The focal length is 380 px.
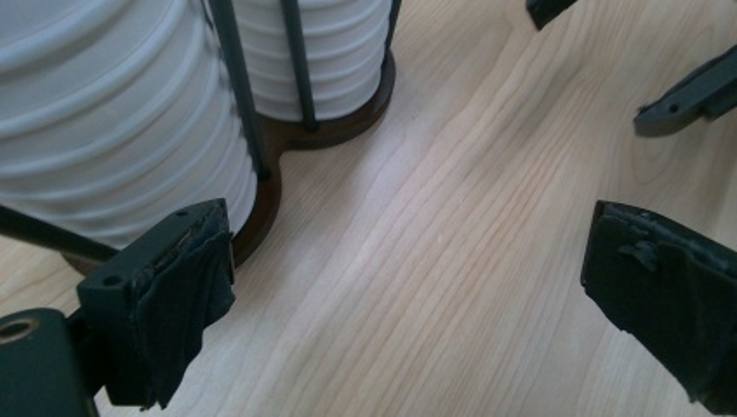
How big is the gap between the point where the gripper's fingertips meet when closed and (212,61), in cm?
7.9

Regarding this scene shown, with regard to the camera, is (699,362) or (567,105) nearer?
(699,362)

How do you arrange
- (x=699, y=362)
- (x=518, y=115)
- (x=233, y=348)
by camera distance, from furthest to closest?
(x=518, y=115) → (x=233, y=348) → (x=699, y=362)

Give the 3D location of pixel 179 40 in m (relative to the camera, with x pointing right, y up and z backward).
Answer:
(-0.049, 0.043, -0.096)

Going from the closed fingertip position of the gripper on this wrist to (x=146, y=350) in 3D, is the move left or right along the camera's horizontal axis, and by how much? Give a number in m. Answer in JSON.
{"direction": "left", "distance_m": 0.047}

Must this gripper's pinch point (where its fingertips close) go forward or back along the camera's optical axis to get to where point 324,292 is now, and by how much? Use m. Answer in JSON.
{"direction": "forward", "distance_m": 0.065}

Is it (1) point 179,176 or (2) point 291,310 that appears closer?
(1) point 179,176

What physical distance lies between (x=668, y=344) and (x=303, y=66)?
14.9 cm

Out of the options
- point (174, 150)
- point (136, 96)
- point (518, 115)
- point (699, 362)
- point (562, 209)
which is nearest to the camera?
point (699, 362)

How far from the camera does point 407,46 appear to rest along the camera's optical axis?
25.1 cm

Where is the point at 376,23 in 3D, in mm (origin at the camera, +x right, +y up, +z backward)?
(3, 83, -169)

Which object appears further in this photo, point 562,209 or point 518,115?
point 518,115

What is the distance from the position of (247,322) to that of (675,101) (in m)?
0.189

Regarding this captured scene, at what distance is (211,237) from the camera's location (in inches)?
3.22

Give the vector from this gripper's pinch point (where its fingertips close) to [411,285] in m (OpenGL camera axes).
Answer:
(0.011, -0.030, -0.069)

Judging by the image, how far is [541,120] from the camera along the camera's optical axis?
0.764 feet

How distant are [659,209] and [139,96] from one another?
25.3 centimetres

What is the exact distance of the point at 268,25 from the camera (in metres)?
0.147

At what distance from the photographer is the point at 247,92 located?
136 millimetres

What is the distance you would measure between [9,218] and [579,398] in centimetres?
21.3

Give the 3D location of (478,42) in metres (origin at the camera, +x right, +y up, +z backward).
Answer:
(0.076, 0.114, -0.258)

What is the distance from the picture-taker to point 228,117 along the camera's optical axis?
13.3 centimetres

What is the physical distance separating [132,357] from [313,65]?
137 mm

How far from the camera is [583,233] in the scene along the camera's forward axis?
0.665 feet

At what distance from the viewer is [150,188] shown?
112 millimetres

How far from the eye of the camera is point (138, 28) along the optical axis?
0.082 metres

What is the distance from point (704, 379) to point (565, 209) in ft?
0.504
